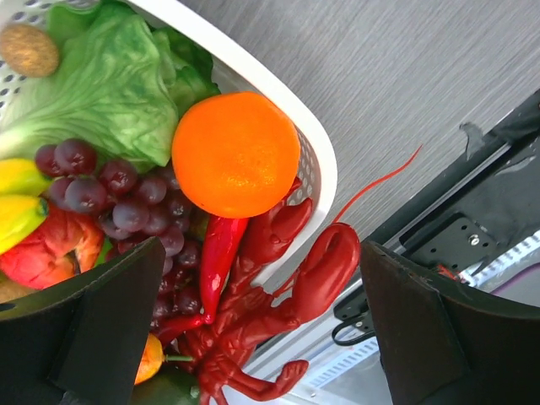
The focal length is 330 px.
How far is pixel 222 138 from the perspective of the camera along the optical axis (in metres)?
0.171

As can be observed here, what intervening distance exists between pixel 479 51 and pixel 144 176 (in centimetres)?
27.1

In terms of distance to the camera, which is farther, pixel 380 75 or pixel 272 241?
pixel 380 75

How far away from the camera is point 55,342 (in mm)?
71

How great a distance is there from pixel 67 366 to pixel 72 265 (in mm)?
183

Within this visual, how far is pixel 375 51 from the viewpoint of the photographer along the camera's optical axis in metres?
0.259

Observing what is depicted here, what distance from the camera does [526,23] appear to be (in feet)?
0.819

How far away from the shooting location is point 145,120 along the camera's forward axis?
7.42 inches

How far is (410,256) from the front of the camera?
37.4cm

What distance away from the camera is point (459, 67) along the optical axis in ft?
0.875

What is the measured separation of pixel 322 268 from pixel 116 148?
0.488 feet

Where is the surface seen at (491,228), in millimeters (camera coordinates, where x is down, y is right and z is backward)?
(26, 240, -356)

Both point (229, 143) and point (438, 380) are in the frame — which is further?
point (229, 143)

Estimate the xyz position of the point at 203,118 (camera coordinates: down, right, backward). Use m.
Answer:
(-0.046, -0.036, -0.176)

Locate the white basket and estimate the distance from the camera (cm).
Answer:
(325,181), 22.5 cm

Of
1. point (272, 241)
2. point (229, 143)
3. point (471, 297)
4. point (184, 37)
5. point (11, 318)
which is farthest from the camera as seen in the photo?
point (272, 241)

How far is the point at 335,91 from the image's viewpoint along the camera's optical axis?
10.88 inches
